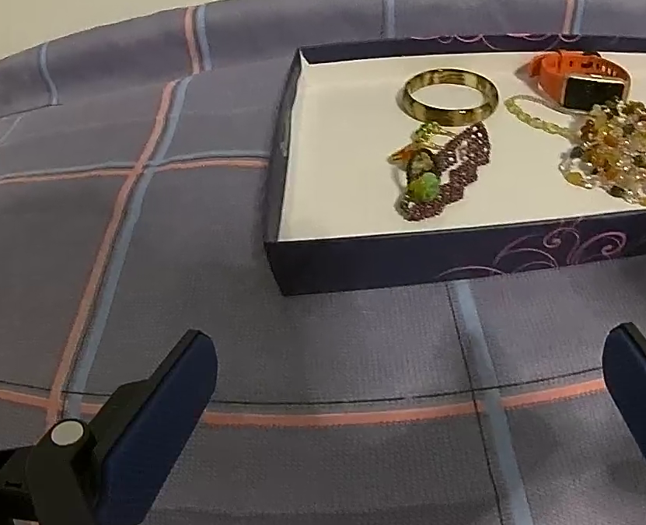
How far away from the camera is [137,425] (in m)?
0.078

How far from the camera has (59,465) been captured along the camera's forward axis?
6.5 cm

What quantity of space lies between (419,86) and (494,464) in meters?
0.245

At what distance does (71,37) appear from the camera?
0.383m

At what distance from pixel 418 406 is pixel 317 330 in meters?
0.051

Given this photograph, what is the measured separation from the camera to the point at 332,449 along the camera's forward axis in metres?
0.156

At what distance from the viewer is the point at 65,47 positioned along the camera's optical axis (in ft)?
1.254

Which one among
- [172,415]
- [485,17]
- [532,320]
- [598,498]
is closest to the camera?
[172,415]

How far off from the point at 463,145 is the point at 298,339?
143 millimetres

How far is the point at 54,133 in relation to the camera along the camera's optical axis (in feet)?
1.072

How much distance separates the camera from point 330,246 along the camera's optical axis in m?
0.180

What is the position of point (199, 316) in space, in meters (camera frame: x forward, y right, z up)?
(0.201, -0.054, -0.024)

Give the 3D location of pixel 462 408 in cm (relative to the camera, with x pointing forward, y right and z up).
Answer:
(15.8, 4.7, -5.3)

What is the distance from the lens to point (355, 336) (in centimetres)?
18.5

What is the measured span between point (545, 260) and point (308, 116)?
177 millimetres

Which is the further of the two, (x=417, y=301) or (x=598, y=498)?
(x=417, y=301)

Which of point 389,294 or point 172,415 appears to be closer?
point 172,415

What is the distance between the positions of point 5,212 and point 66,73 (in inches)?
7.85

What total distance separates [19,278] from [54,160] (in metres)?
0.109

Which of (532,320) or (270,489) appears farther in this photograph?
(532,320)

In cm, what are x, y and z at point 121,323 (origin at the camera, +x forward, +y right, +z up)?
(20.2, -9.2, -3.0)

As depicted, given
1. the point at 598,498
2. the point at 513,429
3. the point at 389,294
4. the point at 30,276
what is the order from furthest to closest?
the point at 30,276 > the point at 389,294 > the point at 513,429 > the point at 598,498

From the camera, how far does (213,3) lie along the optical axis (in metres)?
0.367
